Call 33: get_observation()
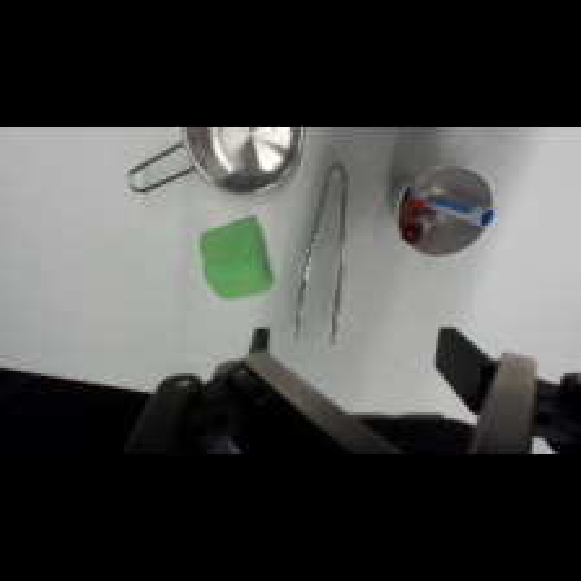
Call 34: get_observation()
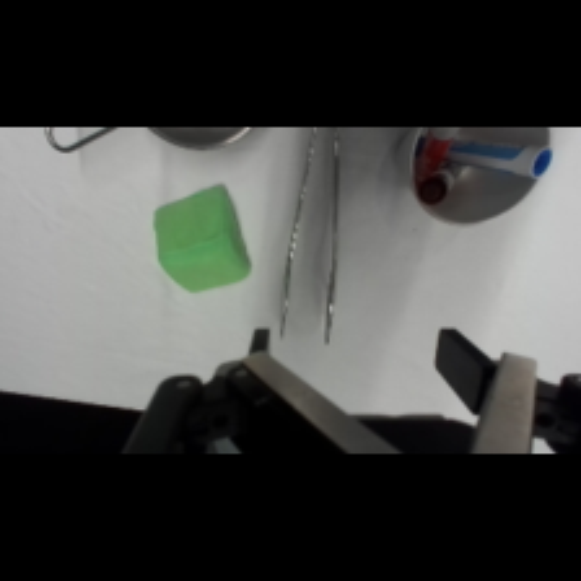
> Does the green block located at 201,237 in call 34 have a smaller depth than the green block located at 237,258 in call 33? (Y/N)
Y
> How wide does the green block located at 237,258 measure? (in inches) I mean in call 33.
3.2 inches
